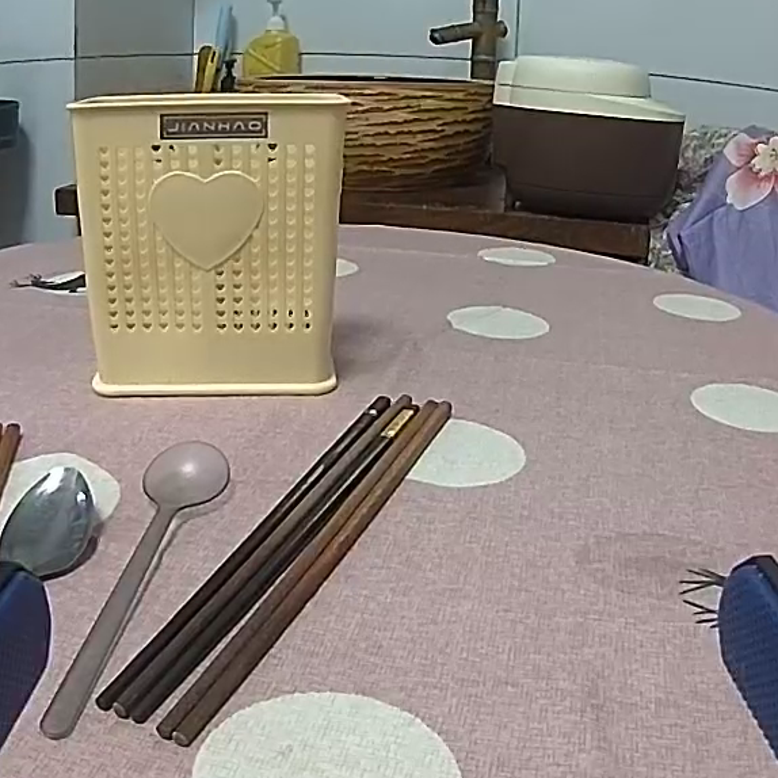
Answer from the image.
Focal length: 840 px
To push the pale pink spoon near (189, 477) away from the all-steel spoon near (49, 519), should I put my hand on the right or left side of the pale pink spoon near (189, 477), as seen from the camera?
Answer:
Left.
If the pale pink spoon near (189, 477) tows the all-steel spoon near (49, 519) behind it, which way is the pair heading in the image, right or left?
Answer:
Right.
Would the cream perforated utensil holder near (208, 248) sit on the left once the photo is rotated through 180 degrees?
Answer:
No.
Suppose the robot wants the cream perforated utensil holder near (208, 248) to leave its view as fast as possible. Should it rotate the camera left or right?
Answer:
Right.
